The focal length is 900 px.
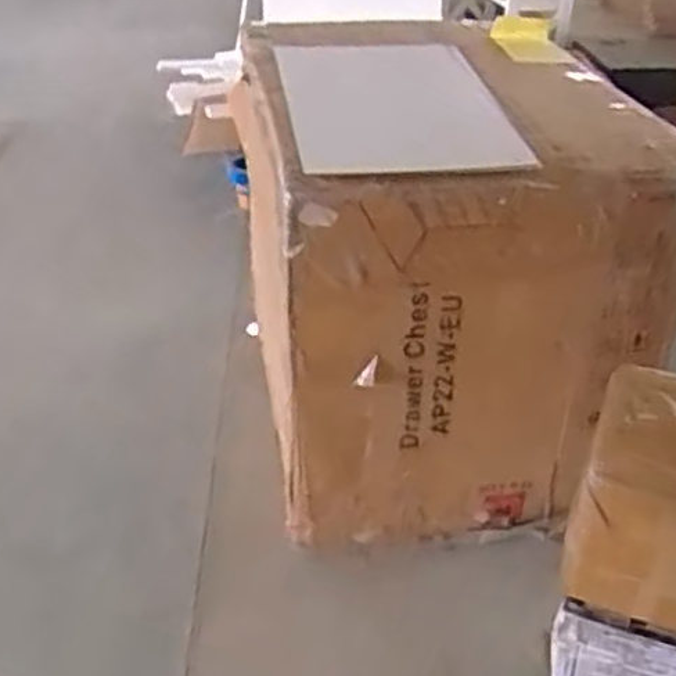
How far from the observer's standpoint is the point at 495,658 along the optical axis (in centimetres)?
142.4

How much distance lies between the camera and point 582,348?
4.763ft

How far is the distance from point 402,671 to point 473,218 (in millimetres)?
755

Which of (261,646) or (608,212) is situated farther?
(261,646)

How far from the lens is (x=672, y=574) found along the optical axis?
98.1 cm

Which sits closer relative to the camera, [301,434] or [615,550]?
[615,550]

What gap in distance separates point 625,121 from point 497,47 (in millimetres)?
449

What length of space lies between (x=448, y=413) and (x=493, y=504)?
234 mm

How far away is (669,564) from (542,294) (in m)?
0.52

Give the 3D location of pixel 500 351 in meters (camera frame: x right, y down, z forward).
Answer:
(0.261, 0.021, 1.428)

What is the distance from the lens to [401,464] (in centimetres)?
152.9

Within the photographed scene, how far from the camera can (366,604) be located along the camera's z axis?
155.8 centimetres

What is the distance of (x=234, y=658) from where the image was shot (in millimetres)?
1570

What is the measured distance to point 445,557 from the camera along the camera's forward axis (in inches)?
63.59

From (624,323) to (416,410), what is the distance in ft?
1.19

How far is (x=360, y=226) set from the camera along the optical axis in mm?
1283

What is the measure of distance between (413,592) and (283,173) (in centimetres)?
75.4

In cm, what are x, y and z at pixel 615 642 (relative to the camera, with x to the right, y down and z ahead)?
(37.7, 41.2, 119.3)

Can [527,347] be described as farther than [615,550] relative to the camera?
Yes

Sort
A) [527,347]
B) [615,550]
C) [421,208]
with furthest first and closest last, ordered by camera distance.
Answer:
[527,347]
[421,208]
[615,550]

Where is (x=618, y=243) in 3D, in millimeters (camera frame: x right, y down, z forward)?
(427, -144, 1350)

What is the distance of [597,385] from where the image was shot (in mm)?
1499

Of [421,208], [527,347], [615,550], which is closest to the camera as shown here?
[615,550]
